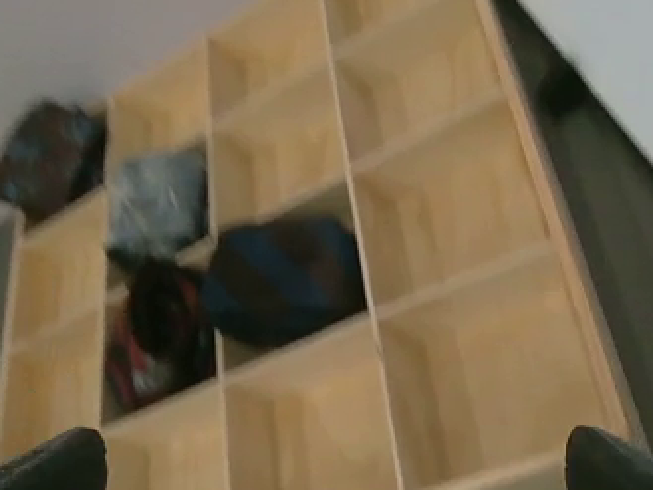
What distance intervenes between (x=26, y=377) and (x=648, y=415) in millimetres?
471

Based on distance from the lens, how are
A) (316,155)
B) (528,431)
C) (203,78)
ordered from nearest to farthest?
(528,431)
(316,155)
(203,78)

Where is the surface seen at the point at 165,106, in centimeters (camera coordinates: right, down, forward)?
(-14.1, -12.1, 70.9)

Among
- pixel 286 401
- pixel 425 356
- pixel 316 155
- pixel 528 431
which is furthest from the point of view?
pixel 316 155

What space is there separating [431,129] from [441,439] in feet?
0.61

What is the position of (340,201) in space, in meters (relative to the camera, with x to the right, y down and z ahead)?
(0.009, -0.027, 0.512)

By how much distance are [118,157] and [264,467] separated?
1.077 feet

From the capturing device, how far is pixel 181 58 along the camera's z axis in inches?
27.27

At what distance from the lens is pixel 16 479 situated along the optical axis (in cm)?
10.9

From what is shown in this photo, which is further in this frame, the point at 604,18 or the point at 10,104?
the point at 10,104

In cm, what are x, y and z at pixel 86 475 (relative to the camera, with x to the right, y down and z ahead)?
(-4.2, 4.0, 13.4)

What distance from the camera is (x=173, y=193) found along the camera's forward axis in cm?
57.0

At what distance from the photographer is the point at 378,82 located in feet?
1.88

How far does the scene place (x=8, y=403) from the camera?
604mm

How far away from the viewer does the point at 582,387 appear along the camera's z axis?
0.39m

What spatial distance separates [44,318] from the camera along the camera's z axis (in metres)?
0.66

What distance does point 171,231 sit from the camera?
22.05 inches

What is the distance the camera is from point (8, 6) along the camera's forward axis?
2.104ft

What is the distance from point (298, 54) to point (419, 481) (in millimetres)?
377

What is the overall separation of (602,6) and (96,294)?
427 mm

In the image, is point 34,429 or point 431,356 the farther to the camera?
point 34,429

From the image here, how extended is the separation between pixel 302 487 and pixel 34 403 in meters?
0.27

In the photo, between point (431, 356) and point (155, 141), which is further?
point (155, 141)
